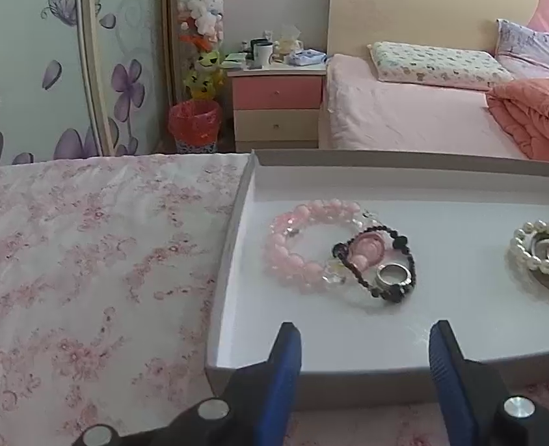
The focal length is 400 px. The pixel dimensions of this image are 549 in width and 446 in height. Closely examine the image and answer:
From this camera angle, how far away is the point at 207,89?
6.515 ft

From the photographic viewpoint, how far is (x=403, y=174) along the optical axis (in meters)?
0.321

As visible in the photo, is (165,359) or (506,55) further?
(506,55)

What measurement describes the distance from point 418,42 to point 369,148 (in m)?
1.186

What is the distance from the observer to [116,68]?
150.5 cm

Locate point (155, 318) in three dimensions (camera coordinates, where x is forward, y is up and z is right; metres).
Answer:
(0.226, -0.054, -0.072)

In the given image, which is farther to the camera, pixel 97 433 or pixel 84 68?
pixel 84 68

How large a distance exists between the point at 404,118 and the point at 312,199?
1.111 metres

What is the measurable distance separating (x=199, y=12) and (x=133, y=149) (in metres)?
0.740

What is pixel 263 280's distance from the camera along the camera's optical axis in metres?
0.244

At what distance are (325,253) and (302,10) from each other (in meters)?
2.030

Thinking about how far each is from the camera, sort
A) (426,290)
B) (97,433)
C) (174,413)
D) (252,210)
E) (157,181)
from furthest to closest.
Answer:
(157,181) → (252,210) → (426,290) → (174,413) → (97,433)

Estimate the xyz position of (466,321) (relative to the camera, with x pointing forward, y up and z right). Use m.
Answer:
(0.207, -0.058, 0.110)

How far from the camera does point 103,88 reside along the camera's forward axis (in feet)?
4.646

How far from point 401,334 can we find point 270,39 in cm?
211.1

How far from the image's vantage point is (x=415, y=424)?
0.524 ft

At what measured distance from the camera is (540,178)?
309 mm

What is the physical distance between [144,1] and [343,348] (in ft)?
6.472

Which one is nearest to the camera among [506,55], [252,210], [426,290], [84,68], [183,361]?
[183,361]

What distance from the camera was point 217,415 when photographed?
3.00 inches

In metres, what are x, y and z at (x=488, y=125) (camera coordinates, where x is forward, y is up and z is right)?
(1.258, 0.361, 0.754)

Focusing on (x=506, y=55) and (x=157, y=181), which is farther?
(x=506, y=55)

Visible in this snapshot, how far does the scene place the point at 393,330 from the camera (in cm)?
20.7
